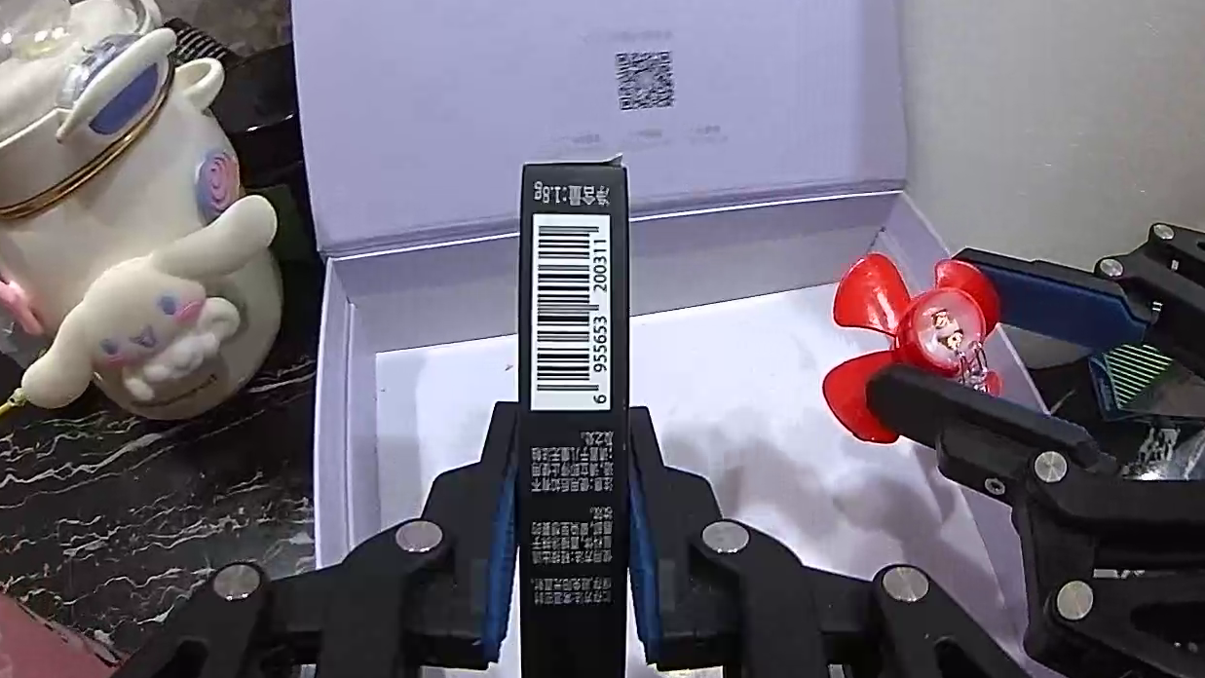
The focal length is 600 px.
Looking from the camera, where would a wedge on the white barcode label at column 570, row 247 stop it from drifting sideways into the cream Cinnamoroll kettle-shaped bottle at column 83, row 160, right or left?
left
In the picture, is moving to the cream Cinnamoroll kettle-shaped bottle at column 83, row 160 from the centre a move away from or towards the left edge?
towards
